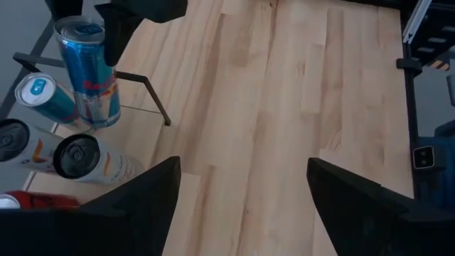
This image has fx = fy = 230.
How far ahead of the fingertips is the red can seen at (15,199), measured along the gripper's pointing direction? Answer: 0.137 m
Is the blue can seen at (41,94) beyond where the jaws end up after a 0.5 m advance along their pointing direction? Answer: Nope
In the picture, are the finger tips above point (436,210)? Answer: Yep
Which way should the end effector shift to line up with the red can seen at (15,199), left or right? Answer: Left
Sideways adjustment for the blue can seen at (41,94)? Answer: 0.270 m left
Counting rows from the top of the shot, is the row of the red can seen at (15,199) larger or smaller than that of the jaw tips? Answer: Larger
